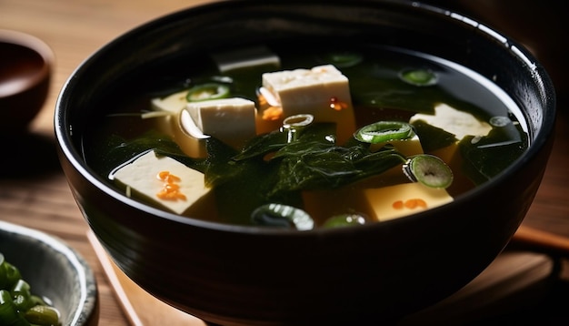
[request] who is bigger, the green vegetable piece at (283, 217) or the miso soup at (304, 134)?
A) the miso soup
B) the green vegetable piece
[reply] A
[request] Camera-to-green vegetable piece at (283, 217) range?
A) 52.8 cm
B) 25.0 cm
[reply] B
[request] What's the distance from my viewpoint to the white tofu cube at (155, 186)?
A) 49.8 cm
B) 13.3 cm
C) 25.8 cm
[reply] C
